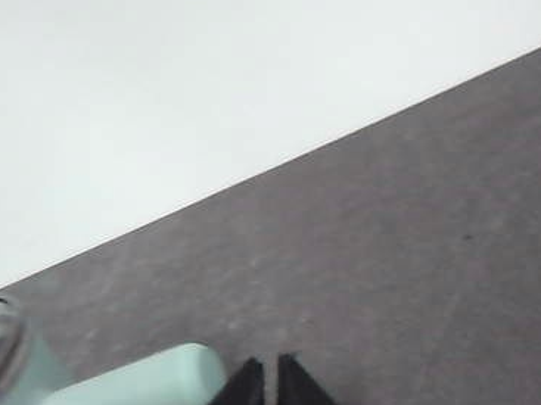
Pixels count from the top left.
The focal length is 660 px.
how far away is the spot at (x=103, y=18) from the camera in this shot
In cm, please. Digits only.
70.6
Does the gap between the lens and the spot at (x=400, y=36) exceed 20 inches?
yes
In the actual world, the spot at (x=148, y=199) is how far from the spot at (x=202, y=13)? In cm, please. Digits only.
22.7
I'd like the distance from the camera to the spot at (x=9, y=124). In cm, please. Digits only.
75.4
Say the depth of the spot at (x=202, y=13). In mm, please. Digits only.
705
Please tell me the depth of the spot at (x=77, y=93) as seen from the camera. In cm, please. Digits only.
74.0
